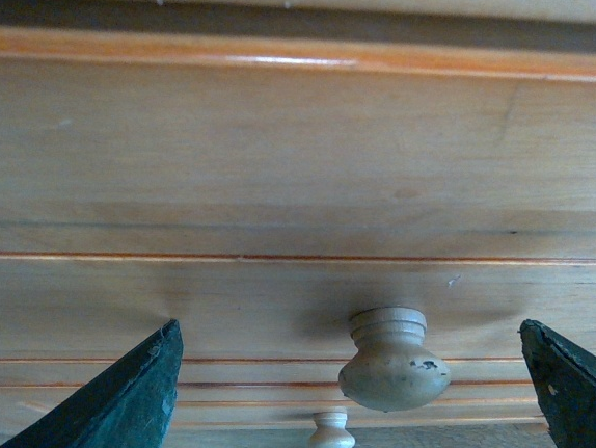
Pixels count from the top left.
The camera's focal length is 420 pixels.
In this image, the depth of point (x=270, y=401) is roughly 19.2 centimeters.
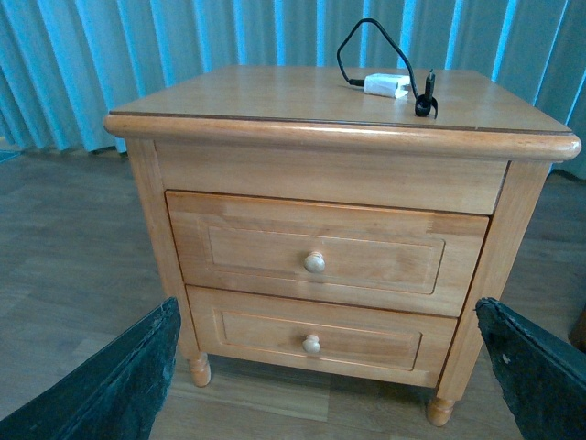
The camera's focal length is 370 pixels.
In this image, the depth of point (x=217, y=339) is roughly 57.6 centimeters.
